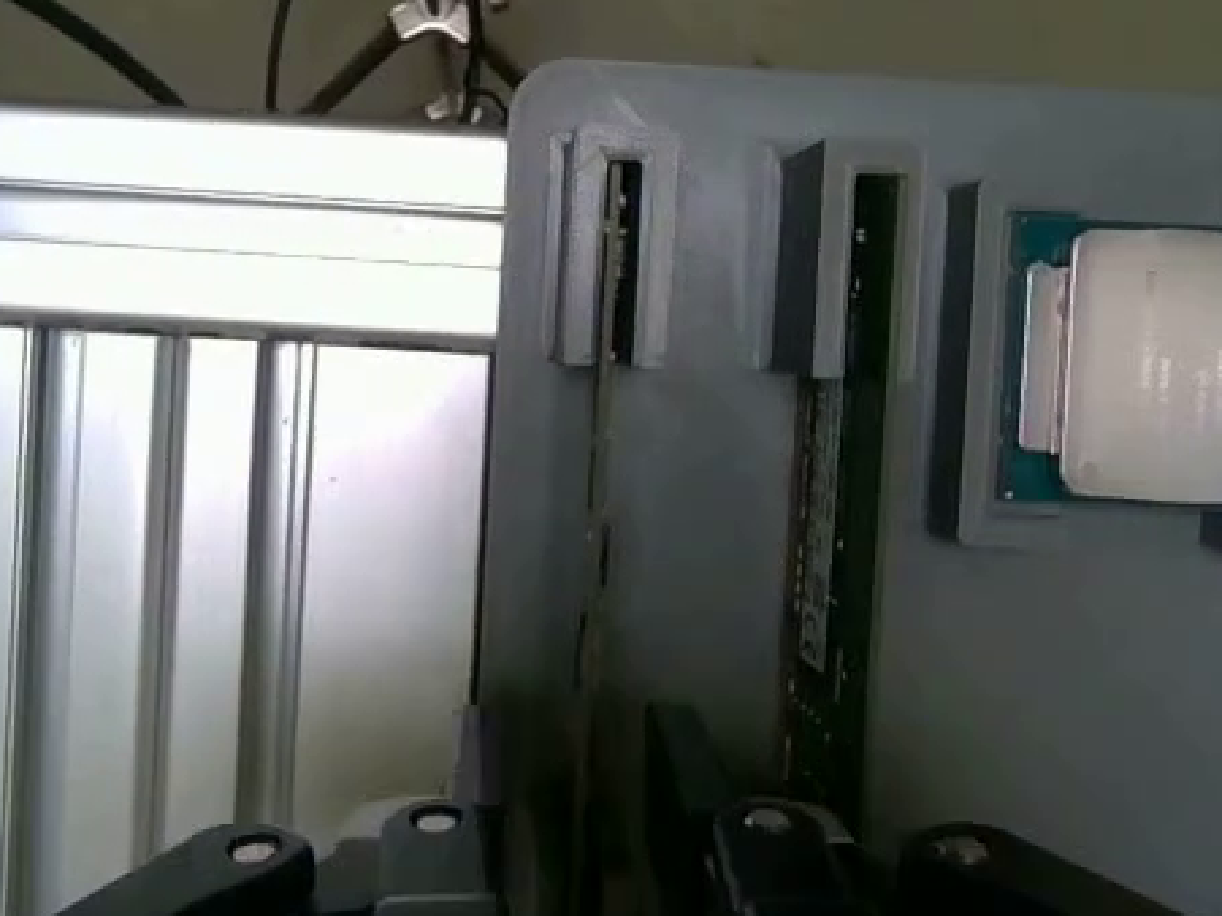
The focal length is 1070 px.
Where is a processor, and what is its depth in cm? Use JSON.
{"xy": [1182, 361], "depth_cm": 16.3}
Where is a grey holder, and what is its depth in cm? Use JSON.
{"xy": [716, 540], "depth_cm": 17.7}
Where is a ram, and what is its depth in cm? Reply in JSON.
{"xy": [597, 491], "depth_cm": 17.4}
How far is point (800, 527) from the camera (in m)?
0.175
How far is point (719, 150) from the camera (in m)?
0.175
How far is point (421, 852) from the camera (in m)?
0.094
